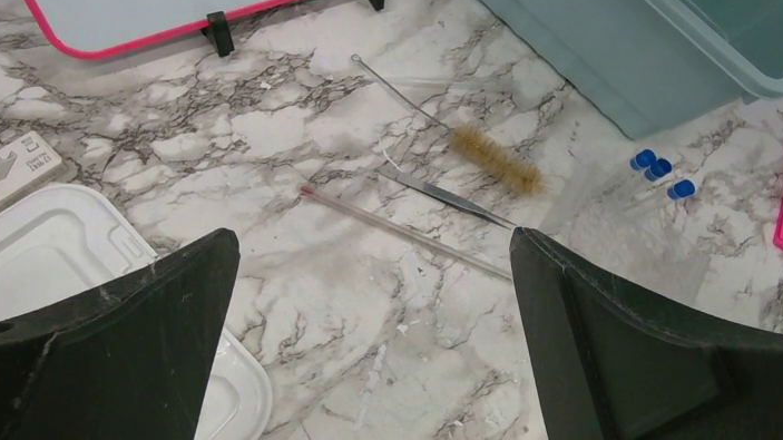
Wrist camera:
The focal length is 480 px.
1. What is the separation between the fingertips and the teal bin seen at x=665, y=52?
That's about 340 millimeters.
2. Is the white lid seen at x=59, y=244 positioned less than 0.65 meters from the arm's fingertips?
yes
